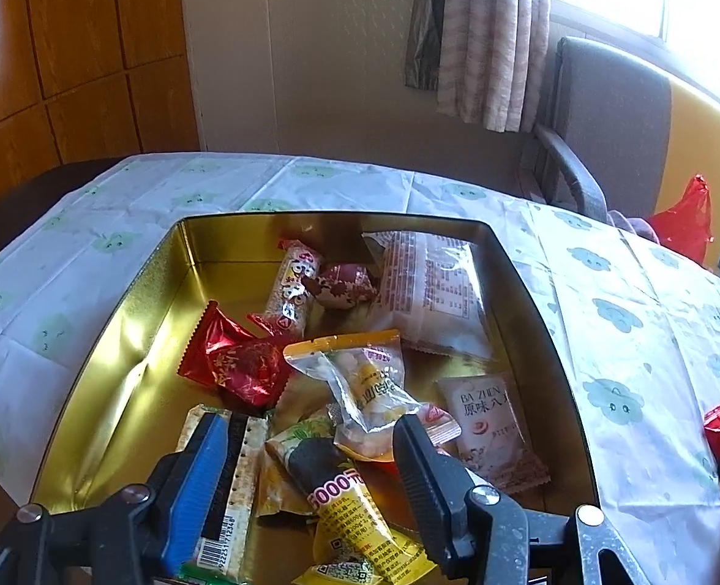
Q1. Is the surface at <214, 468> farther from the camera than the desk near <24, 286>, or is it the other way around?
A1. The more distant is the desk near <24, 286>.

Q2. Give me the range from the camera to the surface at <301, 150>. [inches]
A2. About 59.9in.

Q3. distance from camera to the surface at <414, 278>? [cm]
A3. It's roughly 24.9cm from the lens.

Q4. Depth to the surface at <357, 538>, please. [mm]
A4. Approximately 137mm.

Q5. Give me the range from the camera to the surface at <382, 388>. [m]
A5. 0.195m from the camera.

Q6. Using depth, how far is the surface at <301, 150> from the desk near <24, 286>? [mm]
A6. Looks like 1364mm.

